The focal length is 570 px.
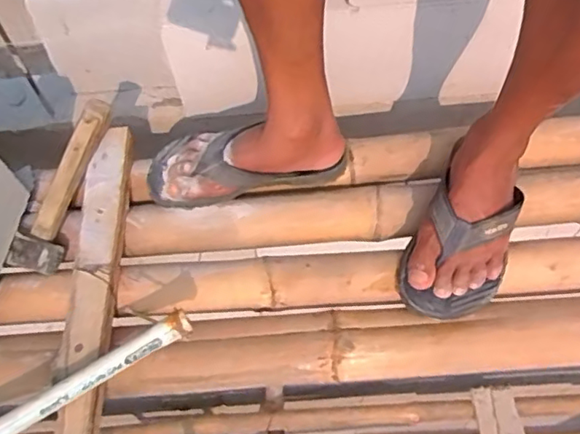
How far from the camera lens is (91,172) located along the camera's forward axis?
0.72 m

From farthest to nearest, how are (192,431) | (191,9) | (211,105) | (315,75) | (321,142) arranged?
(192,431) → (211,105) → (191,9) → (321,142) → (315,75)

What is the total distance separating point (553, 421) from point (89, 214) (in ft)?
6.33

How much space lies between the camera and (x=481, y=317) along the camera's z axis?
65.3cm

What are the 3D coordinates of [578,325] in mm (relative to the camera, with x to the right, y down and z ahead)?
(313, 115, 639)

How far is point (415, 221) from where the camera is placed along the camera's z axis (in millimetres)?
721

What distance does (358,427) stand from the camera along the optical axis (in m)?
2.11

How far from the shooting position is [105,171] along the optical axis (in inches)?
28.23

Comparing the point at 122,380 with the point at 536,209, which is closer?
the point at 122,380

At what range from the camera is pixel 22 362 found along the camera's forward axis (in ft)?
2.11

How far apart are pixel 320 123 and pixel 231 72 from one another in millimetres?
249

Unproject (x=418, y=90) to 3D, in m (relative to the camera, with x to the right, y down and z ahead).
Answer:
(0.209, -0.208, 0.912)

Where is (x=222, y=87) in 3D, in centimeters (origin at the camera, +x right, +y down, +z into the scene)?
(-10.6, -20.7, 87.6)

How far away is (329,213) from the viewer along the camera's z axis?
28.49 inches

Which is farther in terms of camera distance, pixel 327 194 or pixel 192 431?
pixel 192 431

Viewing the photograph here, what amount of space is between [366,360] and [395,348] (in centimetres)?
3.4

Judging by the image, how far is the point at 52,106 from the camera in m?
0.94

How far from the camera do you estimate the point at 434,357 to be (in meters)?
0.64

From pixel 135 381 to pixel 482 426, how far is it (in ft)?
5.67

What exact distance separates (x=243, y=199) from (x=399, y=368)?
27.2 cm

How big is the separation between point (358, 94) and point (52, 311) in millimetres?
561

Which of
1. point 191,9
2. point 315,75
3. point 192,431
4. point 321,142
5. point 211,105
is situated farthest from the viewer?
point 192,431

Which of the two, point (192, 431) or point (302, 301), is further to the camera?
point (192, 431)
